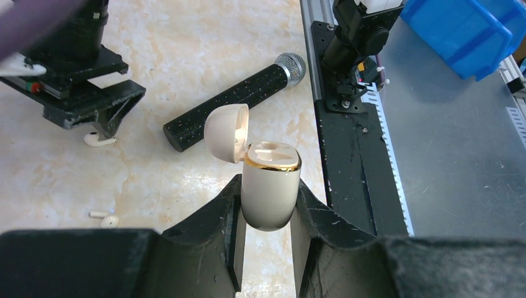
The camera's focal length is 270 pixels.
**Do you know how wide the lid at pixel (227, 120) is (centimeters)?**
2.0 centimeters.

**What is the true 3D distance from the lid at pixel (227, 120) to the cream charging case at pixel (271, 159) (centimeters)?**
3.3 centimeters.

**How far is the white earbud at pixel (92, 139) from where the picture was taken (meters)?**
0.307 meters.

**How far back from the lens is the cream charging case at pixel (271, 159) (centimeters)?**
9.8 centimeters.

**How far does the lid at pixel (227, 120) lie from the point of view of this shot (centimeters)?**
11.9 centimeters.

